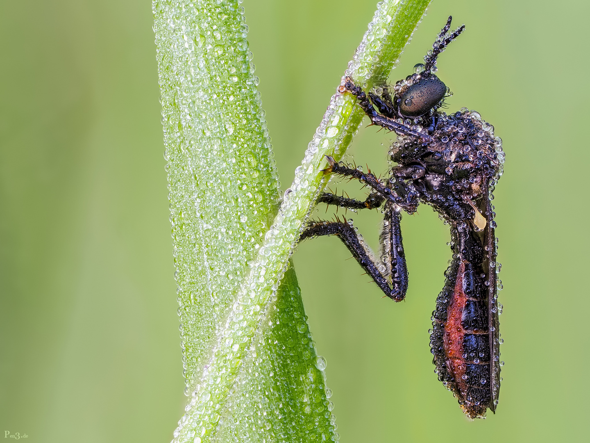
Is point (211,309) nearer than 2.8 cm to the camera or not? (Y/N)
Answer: Y.
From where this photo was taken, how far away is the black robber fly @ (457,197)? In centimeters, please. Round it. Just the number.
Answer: 2
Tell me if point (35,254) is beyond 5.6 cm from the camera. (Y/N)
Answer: N.
